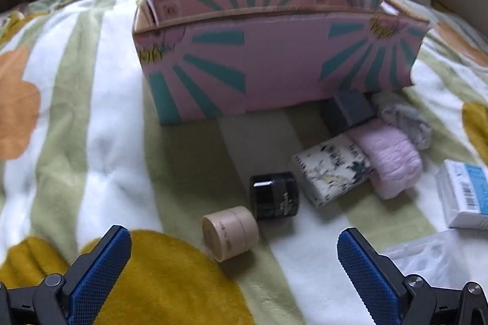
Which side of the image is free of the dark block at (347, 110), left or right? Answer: left
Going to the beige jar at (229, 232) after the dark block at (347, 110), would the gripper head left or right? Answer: left
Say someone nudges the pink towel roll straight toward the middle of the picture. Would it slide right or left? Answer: left
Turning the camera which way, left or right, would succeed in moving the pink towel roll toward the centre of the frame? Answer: right
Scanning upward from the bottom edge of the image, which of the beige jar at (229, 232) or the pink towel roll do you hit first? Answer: the beige jar
